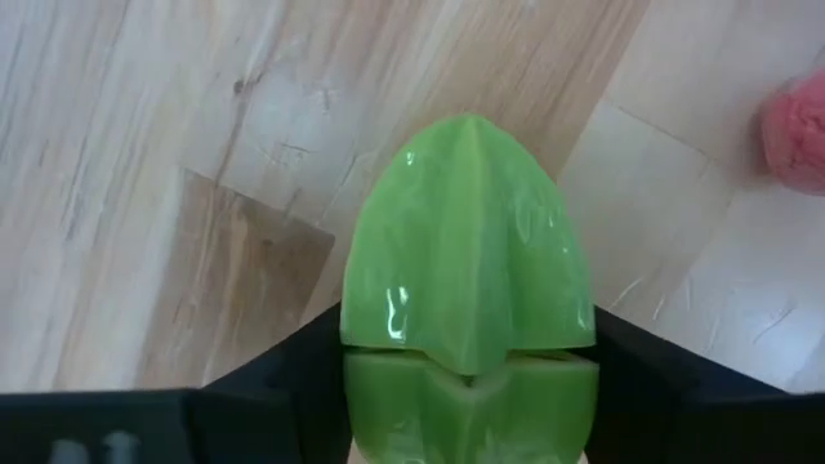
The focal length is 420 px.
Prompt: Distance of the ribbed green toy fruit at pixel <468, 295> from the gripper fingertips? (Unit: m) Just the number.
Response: 0.04

